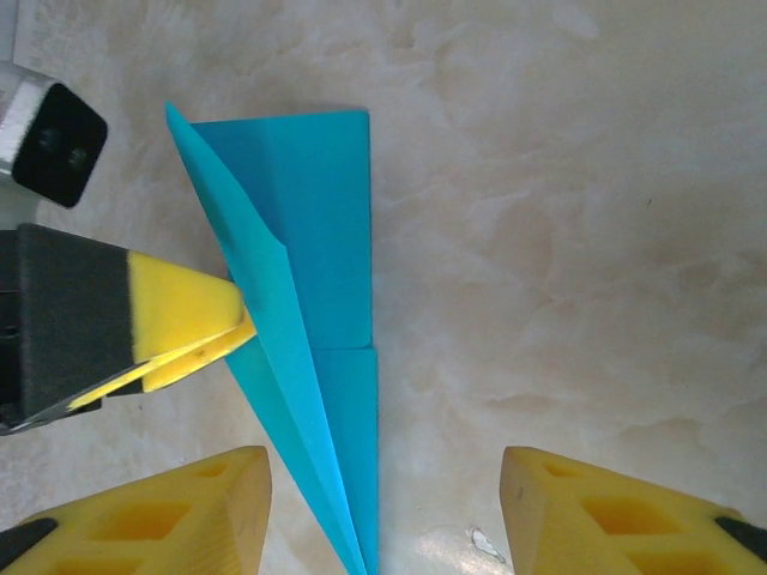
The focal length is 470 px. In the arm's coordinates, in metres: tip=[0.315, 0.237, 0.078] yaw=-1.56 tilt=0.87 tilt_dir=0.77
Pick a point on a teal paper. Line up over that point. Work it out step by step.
Teal paper: at (281, 182)
Going straight down, the gripper lands at: (522, 428)
Error right in the image ≈ -0.098 m
Error up in the image ≈ 0.098 m
Image right, in the arm's axes = (cos(yaw), sin(yaw)) = (cos(-1.56), sin(-1.56)) = (0.011, -1.000)
Image up, in the arm's axes = (-sin(yaw), cos(yaw)) = (1.000, 0.011)
Move = error right × image right + error up × image up = -0.098 × (0.011, -1.000) + 0.098 × (1.000, 0.011) = (0.097, 0.099) m
Target = tip + move = (0.315, 0.237) + (0.097, 0.099) = (0.412, 0.336) m
Length of the move = √(0.097² + 0.099²) = 0.139 m
Already lined up (within 0.02 m)? 0.139 ≥ 0.02, so no
